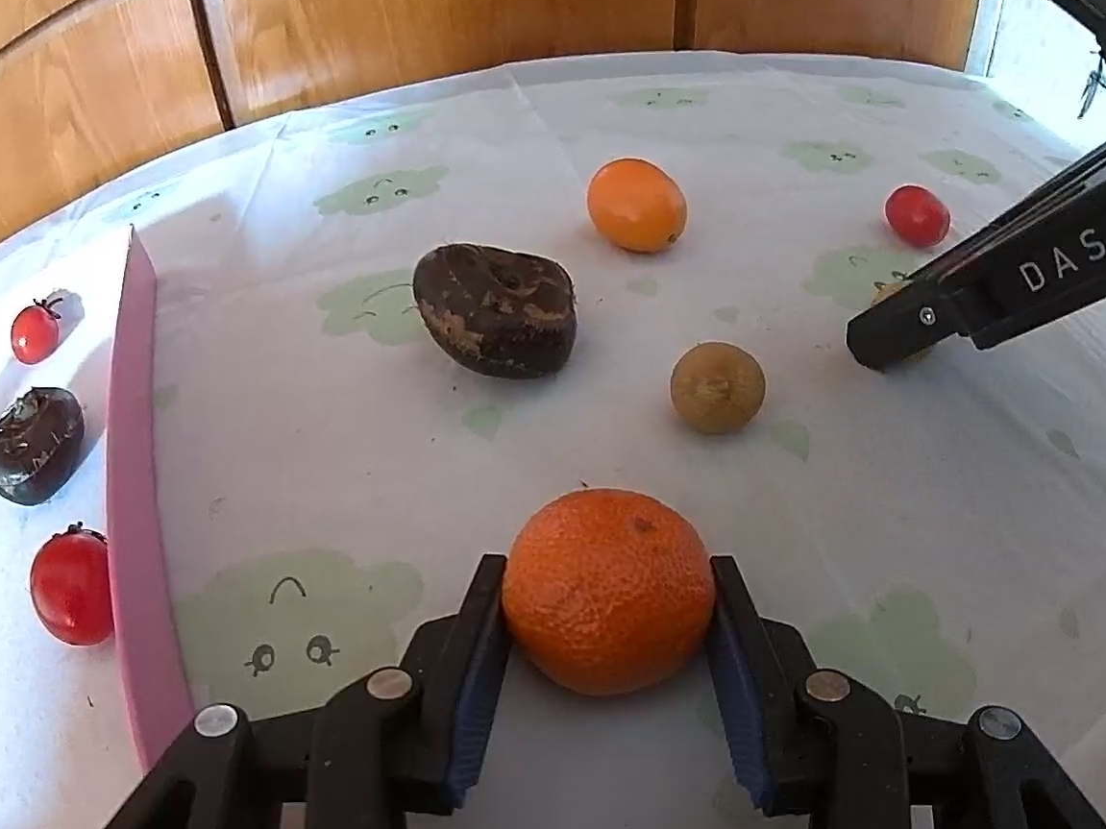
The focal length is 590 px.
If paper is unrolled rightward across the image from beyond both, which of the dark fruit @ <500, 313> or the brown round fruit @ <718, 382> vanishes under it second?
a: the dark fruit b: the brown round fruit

b

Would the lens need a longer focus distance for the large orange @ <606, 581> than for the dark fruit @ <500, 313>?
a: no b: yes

a

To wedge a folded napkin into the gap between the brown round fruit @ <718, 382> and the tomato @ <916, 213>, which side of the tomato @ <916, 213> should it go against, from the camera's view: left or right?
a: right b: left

b

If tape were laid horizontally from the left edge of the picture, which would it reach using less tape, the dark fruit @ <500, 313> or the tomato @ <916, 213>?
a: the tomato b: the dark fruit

b

